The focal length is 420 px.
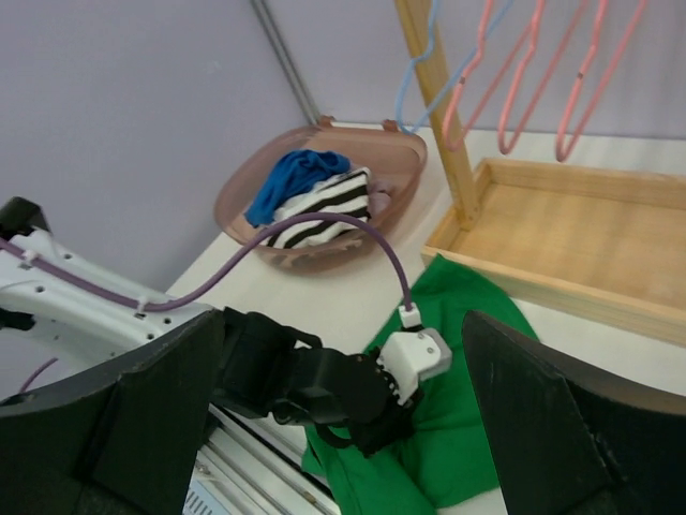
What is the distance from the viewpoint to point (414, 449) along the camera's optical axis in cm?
50.1

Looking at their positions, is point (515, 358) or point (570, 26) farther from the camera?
point (570, 26)

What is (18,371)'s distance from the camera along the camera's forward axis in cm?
77.0

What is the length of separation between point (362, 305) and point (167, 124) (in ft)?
1.852

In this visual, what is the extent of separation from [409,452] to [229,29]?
3.000 ft

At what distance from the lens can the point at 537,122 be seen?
80.9 cm

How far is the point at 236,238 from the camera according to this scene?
2.465 ft

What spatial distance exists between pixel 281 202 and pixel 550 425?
28.51 inches

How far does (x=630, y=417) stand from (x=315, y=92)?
1.142 metres

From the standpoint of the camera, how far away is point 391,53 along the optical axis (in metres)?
0.869

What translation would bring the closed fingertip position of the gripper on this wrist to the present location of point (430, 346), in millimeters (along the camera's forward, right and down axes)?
(268, 84, 64)

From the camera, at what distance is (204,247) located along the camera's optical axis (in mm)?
1014

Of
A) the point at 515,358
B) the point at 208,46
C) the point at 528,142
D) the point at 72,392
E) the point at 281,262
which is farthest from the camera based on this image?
the point at 208,46

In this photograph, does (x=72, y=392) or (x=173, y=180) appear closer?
(x=72, y=392)

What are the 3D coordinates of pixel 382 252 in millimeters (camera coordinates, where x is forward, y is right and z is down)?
(758, 63, -17)

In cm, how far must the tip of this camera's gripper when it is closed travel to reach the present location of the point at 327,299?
58.2

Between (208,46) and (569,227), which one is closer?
(569,227)

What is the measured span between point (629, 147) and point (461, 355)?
0.481m

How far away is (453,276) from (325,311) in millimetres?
224

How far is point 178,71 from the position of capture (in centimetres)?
85.9

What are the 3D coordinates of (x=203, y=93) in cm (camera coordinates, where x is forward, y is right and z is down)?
(91.2, -31.5, -36.7)

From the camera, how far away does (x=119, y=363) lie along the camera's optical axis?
0.311 ft

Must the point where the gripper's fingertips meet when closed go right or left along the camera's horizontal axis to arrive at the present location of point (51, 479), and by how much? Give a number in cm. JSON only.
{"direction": "left", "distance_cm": 4.3}

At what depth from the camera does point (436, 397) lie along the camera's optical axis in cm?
53.6

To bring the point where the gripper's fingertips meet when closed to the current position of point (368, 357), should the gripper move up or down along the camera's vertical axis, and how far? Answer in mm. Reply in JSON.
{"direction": "down", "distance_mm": 64}

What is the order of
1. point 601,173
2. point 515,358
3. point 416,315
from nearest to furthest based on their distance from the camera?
point 515,358, point 416,315, point 601,173

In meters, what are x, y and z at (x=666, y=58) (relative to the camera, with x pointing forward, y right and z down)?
(0.609, 0.467, -0.298)
